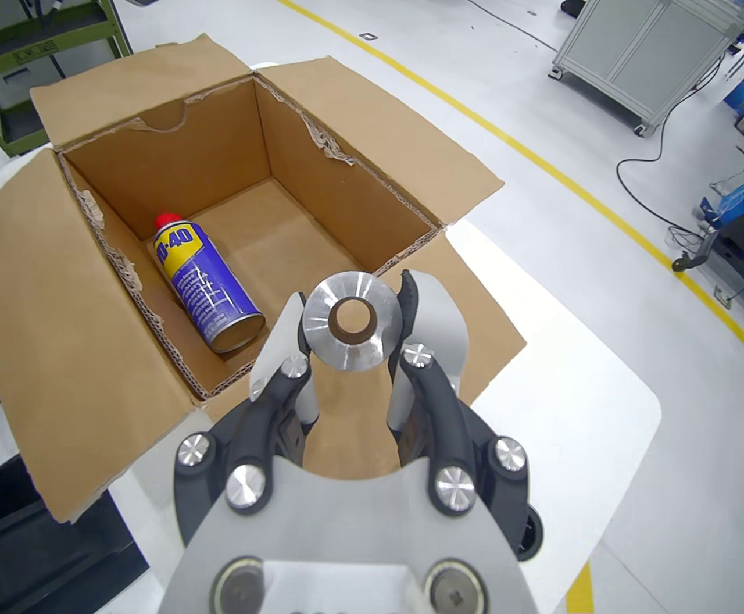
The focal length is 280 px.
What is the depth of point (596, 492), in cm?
31.0
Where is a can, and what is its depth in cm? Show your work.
Pixel: (204, 278)
Edges: (178, 297), (225, 264)
Size in the image = √((225 - 178)² + (297 - 264)²) = 57 px
True size ≈ 6.1 cm
Distance from the camera = focal length × true size / size in the image = 280 × 6.1 / 57 = 30.0 cm
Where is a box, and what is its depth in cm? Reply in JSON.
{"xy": [232, 140], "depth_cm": 36.6}
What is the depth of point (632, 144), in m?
1.860
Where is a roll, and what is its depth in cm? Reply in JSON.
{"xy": [373, 343], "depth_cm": 10.6}
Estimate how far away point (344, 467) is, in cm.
18.0
